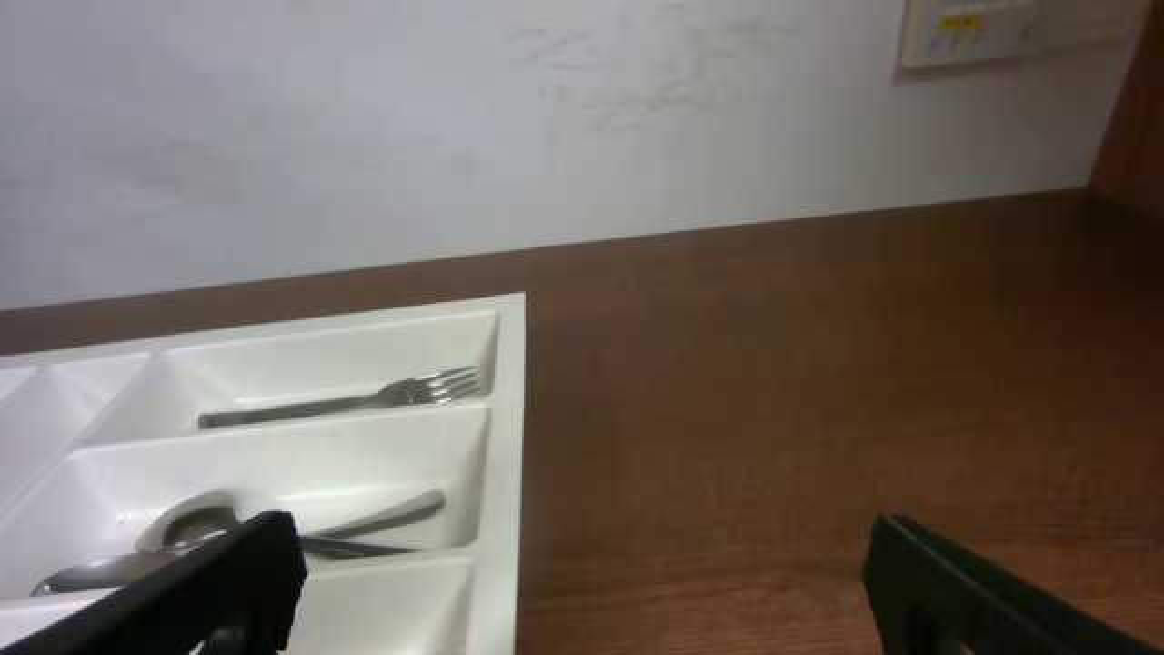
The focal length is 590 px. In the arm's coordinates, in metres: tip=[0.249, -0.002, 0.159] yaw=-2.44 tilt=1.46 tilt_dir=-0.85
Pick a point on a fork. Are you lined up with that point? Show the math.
Fork: at (450, 384)
Spot straight below the gripper: below the image
Gap right in the image ≈ -0.110 m
Gap up in the image ≈ 0.275 m
Image right, in the arm's axes = (cos(yaw), sin(yaw)) = (cos(-2.44), sin(-2.44)) = (-0.764, -0.645)
Image up, in the arm's axes = (-sin(yaw), cos(yaw)) = (0.645, -0.764)
Move = gap right · image right + gap up · image up = -0.110 · (-0.764, -0.645) + 0.275 · (0.645, -0.764) = (0.261, -0.139) m
Target = tip + move = (0.249, -0.002) + (0.261, -0.139) = (0.510, -0.141) m
Distance to move = √(0.261² + (-0.139)²) = 0.296 m
Lined up (within 0.02 m)? 0.296 ≥ 0.02, so no
